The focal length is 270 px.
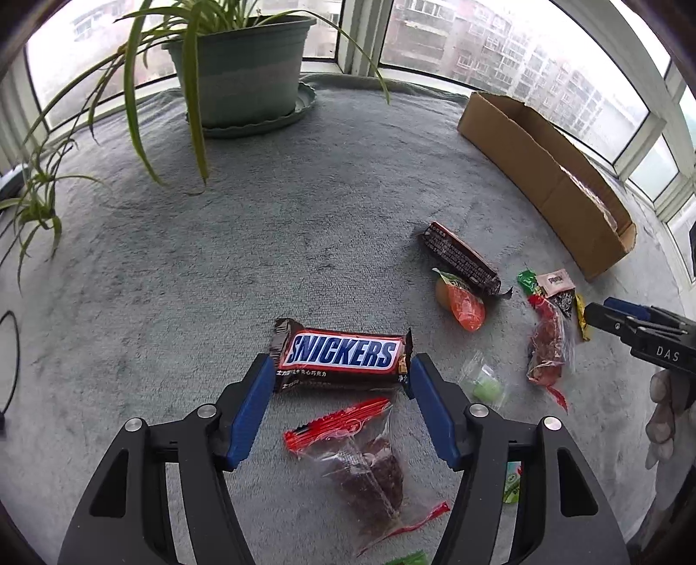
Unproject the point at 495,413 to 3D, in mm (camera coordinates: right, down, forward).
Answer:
(50, 41, 70)

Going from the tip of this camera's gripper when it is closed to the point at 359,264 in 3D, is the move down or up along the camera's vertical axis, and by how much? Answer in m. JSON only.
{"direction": "up", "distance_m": 0.050}

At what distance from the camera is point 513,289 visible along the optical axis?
175mm

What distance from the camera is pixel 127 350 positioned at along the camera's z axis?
0.398 feet

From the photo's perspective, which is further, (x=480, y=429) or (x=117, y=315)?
(x=117, y=315)

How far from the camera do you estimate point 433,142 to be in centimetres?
25.1

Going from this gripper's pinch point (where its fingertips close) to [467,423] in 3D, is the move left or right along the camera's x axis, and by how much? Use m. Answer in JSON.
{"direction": "right", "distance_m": 0.039}

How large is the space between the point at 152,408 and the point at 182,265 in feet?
0.30

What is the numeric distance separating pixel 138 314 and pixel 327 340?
122 mm

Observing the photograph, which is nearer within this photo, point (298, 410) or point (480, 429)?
point (480, 429)

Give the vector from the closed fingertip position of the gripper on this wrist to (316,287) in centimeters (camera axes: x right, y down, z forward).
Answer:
(-1.5, -3.5, 2.6)

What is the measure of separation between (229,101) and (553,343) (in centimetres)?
31.3

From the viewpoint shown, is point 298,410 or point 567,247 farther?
point 567,247

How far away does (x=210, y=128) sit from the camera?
20.4 centimetres

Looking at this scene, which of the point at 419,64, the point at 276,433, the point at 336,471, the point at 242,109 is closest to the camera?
the point at 336,471

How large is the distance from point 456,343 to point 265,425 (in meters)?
0.12

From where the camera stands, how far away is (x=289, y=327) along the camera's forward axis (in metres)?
0.14

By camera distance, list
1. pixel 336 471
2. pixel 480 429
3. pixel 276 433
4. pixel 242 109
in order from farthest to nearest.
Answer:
pixel 242 109
pixel 276 433
pixel 336 471
pixel 480 429

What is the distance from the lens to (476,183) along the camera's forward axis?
0.748 feet

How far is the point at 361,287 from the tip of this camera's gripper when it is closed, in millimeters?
48

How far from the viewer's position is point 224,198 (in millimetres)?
180

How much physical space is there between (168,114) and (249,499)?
40.8cm

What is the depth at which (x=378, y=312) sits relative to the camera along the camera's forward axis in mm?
154

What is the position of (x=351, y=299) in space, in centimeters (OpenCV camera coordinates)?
(0.5, 0.6, 15.6)

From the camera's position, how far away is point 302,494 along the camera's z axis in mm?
104

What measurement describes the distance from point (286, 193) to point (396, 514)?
0.699ft

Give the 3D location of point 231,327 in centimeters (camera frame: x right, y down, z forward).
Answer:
(-6.2, 2.1, 13.9)
